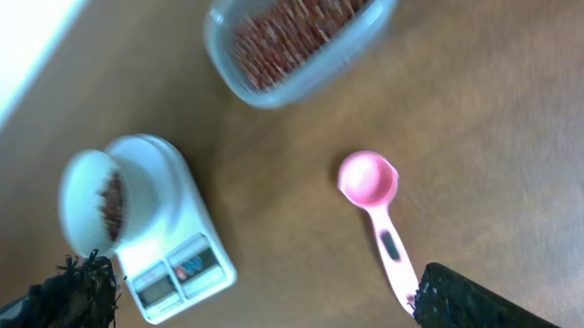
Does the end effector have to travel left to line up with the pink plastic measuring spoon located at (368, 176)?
no
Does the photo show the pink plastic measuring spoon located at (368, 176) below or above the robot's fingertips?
The pink plastic measuring spoon located at (368, 176) appears above the robot's fingertips in the photo.
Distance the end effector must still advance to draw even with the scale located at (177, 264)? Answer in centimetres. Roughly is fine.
About 21cm, forward only.
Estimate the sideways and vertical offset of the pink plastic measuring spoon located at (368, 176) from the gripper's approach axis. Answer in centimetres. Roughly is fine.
In the tool frame, pointing the fingers straight at the pink plastic measuring spoon located at (368, 176) calls for a shift of 8cm to the right and 5cm down.
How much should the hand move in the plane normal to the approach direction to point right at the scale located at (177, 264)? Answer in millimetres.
To line the gripper up with the scale located at (177, 264) in its own frame, it should move 111mm to the left and 193mm down.
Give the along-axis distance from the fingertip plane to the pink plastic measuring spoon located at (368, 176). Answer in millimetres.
Roughly 172mm ahead of the tips.
